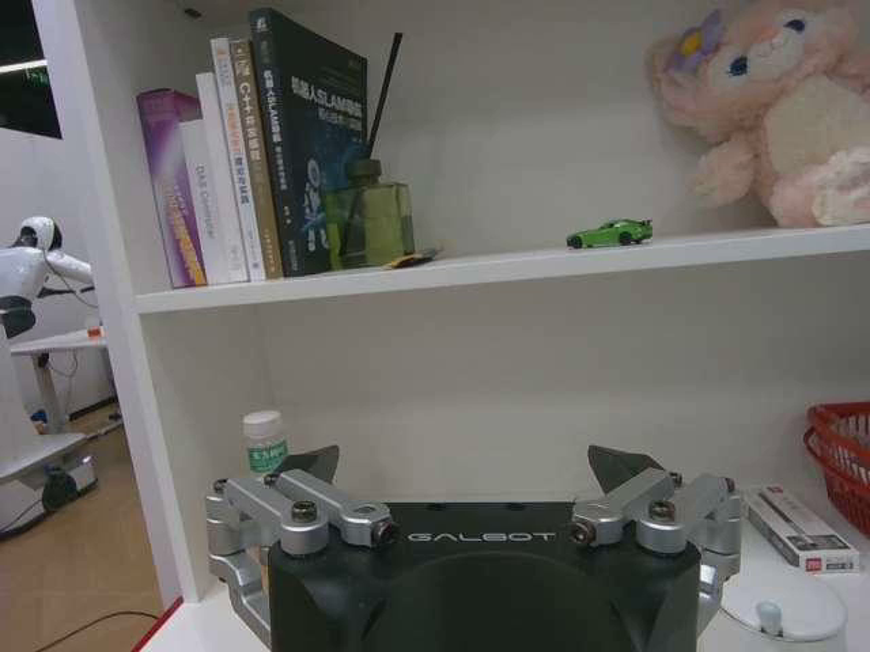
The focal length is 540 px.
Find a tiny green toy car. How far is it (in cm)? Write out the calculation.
Position in the image: (623, 231)
Opposite edges: (568, 237), (652, 230)
Apparent span = sqrt((652 - 568)^2 + (237 - 230)^2) = 84 px
Real span: about 7.8 cm
Distance from the camera = focal length * real span / apparent span = 540 * 7.8 / 84 = 50.1 cm
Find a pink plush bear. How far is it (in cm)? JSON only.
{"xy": [771, 87], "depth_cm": 52.9}
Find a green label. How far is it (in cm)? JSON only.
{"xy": [267, 458], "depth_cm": 55.8}
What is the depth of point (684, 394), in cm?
69.4
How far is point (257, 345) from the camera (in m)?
0.753
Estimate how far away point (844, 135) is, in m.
0.506
